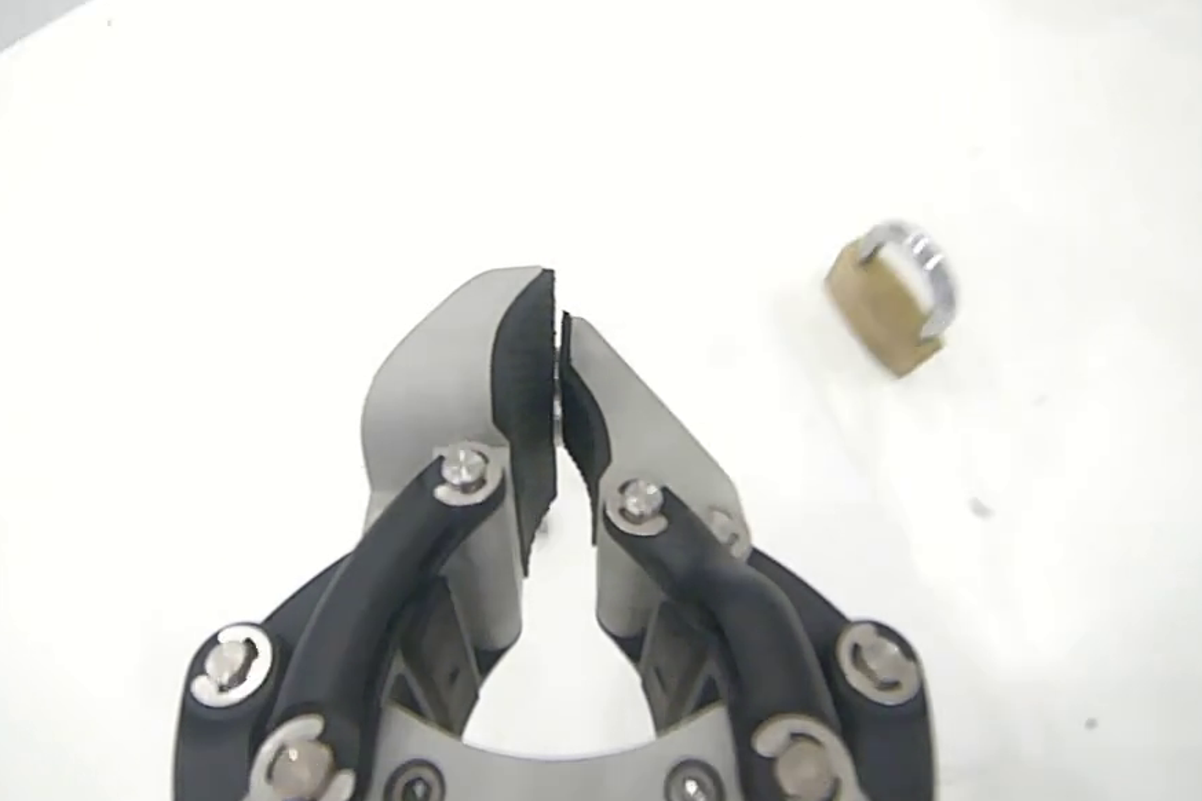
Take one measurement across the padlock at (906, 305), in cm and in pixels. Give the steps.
True size ~ 4.5 cm
Edges: (860, 236), (936, 351)
Apparent size = sqrt((936 - 860)**2 + (351 - 236)**2) = 138 px
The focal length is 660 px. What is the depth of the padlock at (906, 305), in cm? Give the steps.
Distance from the camera = focal length * true size / apparent size = 660 * 4.5 / 138 = 21.5 cm
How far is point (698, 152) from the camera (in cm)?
27.4
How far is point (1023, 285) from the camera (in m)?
0.24
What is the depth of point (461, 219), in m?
0.28
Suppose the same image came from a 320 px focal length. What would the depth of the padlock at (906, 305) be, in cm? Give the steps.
Distance from the camera = focal length * true size / apparent size = 320 * 4.5 / 138 = 10.4 cm
